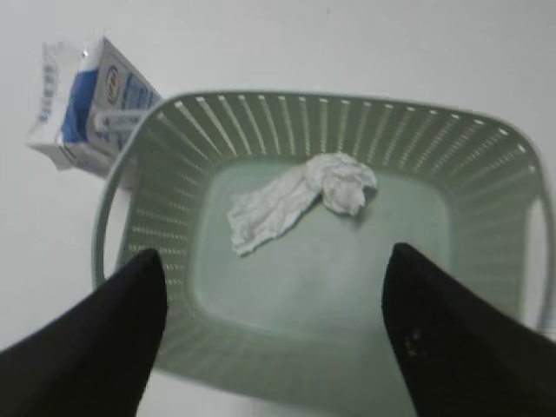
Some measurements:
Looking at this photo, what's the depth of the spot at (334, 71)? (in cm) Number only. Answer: 32.1
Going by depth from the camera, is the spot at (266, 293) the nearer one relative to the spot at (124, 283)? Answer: No
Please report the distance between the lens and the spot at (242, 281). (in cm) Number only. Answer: 29.1
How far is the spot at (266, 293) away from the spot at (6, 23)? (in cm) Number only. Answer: 32.2
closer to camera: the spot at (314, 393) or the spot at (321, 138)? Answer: spot at (314, 393)
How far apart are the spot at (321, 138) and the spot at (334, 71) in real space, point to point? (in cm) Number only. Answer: 7.9
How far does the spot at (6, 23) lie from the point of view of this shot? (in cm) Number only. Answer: 37.0
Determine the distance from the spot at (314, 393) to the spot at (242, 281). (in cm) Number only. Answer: 9.5
